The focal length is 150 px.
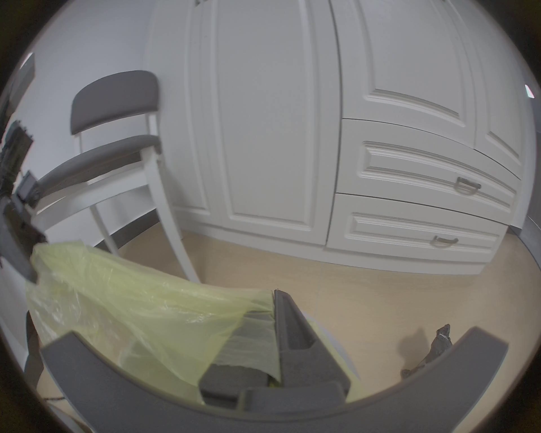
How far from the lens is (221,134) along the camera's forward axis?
394 millimetres

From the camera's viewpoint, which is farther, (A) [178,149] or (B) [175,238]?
(A) [178,149]

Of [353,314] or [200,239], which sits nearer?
[353,314]

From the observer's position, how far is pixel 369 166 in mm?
297

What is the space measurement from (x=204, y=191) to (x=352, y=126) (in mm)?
518

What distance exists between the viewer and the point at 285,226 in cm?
47.2

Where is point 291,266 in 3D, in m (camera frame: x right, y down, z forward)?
(0.076, 0.172, 0.493)

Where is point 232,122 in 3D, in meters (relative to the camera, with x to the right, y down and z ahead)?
(-0.108, -0.271, 0.366)

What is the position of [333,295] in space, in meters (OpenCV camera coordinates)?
(0.185, 0.228, 0.373)

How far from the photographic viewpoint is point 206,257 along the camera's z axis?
0.545 m

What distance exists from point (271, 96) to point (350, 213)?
36.9 cm

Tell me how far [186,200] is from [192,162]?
191 millimetres

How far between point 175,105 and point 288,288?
29.16 inches

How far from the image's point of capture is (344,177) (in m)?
0.333

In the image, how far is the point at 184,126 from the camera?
1.379ft

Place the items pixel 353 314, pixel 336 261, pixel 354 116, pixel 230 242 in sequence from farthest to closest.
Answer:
pixel 230 242 > pixel 336 261 > pixel 353 314 > pixel 354 116

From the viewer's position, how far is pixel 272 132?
1.130 feet

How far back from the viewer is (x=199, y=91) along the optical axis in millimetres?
342

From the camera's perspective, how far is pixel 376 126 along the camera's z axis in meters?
0.248

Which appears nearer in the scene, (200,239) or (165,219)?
(165,219)

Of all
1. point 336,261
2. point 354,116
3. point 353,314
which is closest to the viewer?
point 354,116

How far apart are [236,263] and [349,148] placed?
504 mm

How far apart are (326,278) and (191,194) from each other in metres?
0.603
